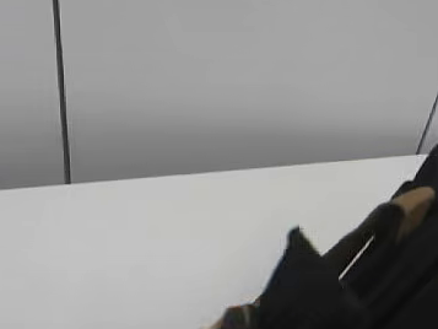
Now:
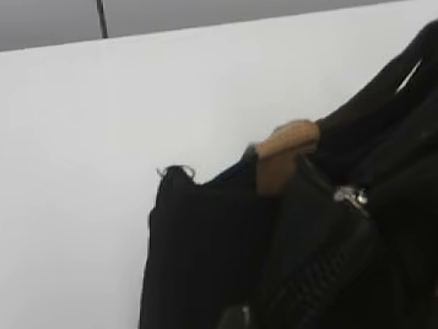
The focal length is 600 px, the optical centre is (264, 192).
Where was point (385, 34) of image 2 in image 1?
[338, 194]
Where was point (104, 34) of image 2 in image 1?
[67, 178]
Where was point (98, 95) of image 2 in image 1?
[50, 244]
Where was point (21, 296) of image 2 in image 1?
out of view
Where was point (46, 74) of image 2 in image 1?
out of view
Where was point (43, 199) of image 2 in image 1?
out of view
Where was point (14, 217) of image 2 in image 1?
out of view
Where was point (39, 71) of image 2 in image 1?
out of view
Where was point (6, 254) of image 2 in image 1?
out of view
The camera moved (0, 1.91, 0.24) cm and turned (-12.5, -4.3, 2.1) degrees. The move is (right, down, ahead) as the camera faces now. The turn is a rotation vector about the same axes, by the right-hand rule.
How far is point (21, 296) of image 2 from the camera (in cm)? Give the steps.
In image 1: out of view, so can't triangulate
Depth: about 37.4 cm
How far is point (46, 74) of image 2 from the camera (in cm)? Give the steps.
In image 1: out of view, so can't triangulate
Depth: about 50.0 cm
